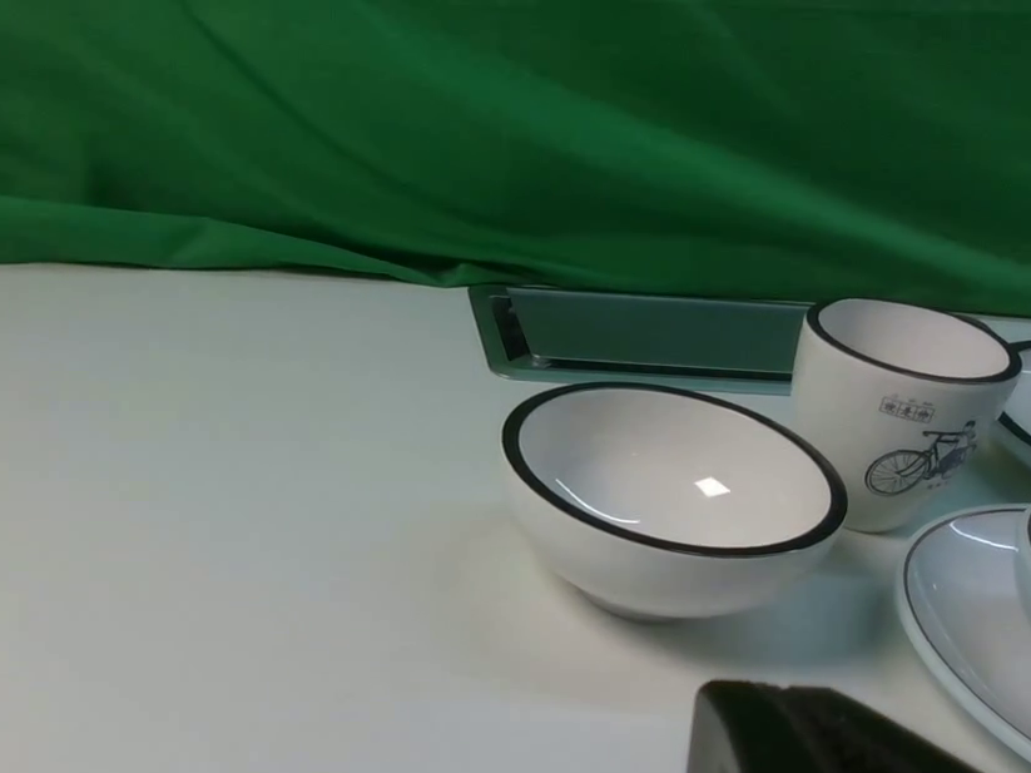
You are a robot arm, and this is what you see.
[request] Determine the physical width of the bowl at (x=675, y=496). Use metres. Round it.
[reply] 0.11
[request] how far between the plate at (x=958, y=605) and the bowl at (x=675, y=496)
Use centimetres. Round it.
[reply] 10
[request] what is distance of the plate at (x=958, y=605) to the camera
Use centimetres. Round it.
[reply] 39
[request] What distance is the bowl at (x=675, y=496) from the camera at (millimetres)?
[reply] 408
